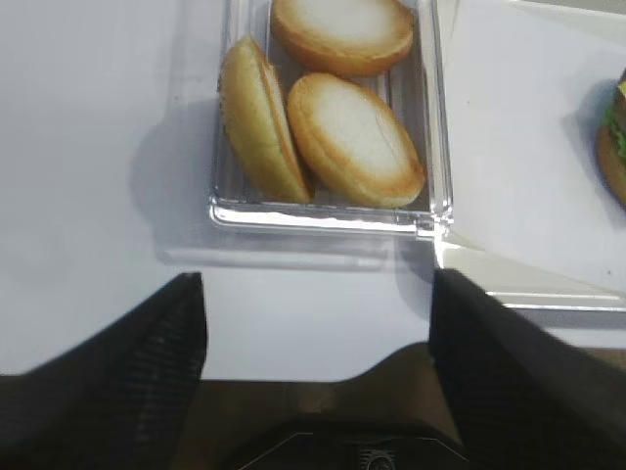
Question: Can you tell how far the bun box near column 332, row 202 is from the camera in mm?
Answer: 261

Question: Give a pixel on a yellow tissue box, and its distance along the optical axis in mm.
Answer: Not in this picture.

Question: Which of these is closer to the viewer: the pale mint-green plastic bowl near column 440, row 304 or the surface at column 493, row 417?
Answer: Not in view.

